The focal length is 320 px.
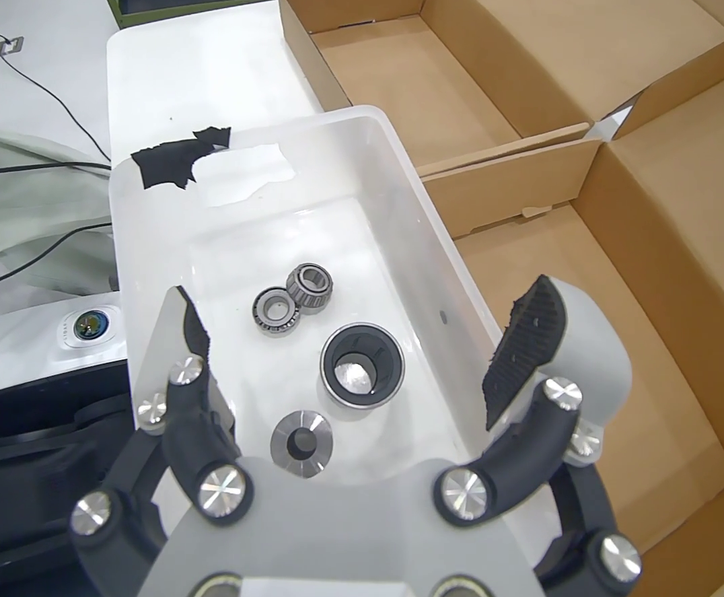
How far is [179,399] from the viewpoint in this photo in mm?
80

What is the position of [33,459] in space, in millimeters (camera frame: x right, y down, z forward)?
(-496, 245, 460)

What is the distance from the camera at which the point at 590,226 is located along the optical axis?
309 millimetres

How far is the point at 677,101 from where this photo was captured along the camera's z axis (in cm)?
23.4

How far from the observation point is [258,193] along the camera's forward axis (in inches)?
10.31

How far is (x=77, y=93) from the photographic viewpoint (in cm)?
105.6

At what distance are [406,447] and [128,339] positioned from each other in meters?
0.196

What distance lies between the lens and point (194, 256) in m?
0.281

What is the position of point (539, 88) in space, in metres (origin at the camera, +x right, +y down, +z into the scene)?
(0.186, -0.219, 0.309)

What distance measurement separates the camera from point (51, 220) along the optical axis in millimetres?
477

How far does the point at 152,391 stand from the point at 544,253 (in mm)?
324

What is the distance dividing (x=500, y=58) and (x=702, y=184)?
241mm

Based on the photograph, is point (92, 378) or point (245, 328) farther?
point (92, 378)

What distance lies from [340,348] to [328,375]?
0.079 feet

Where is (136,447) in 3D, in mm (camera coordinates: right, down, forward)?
(-56, 37, 79)

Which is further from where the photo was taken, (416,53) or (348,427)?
(416,53)

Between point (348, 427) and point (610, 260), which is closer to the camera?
point (348, 427)

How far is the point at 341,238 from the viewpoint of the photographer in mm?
295

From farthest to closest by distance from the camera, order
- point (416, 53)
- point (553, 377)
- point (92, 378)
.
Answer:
point (92, 378) → point (416, 53) → point (553, 377)

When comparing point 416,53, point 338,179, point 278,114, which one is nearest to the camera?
point 338,179

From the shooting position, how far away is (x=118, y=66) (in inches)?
13.95

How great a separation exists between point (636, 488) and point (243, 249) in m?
0.375

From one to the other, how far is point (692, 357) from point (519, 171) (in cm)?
21.7
